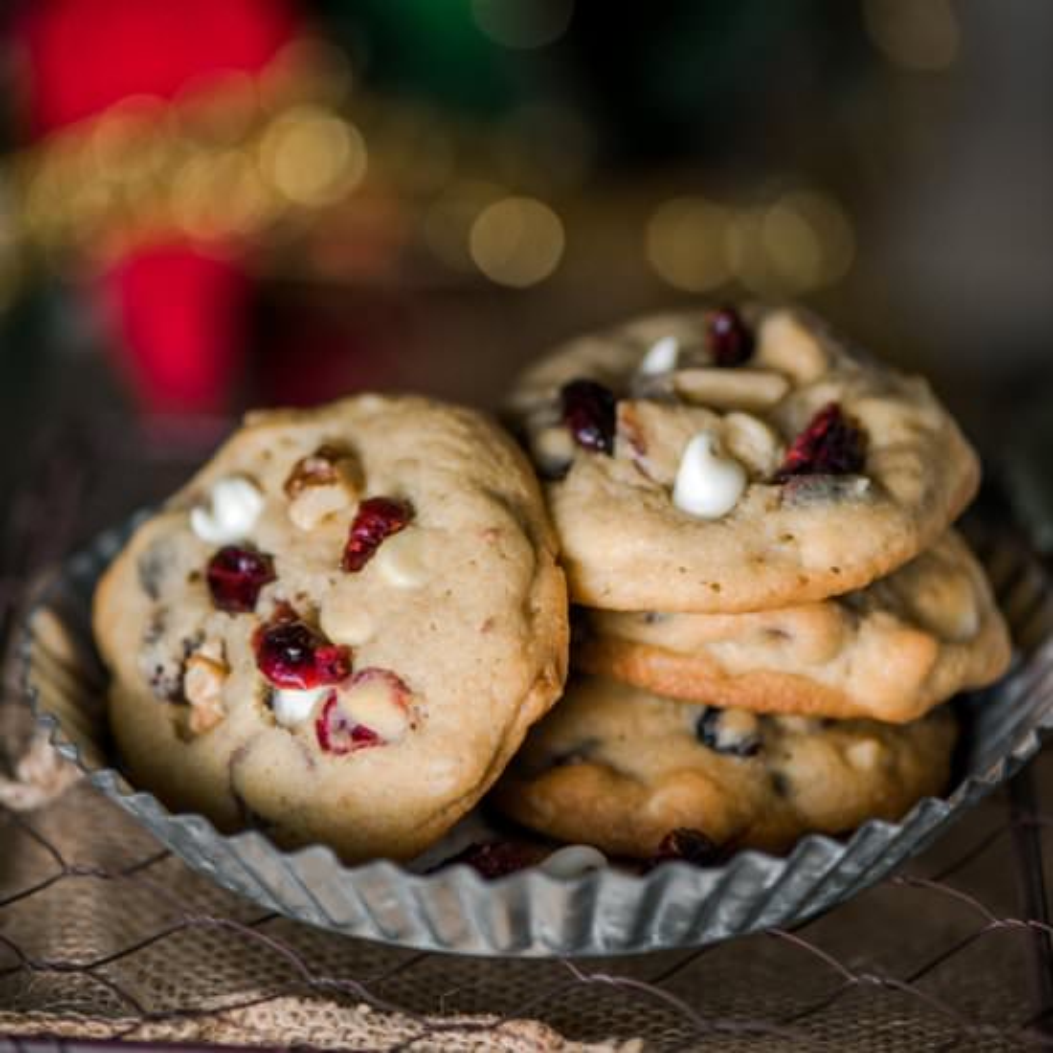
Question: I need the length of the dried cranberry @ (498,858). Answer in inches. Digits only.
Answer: 0.6

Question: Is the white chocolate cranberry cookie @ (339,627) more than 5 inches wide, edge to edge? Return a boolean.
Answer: False

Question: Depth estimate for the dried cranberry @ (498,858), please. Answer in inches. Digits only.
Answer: 14.2

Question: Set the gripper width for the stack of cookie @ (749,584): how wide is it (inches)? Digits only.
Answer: 3.2

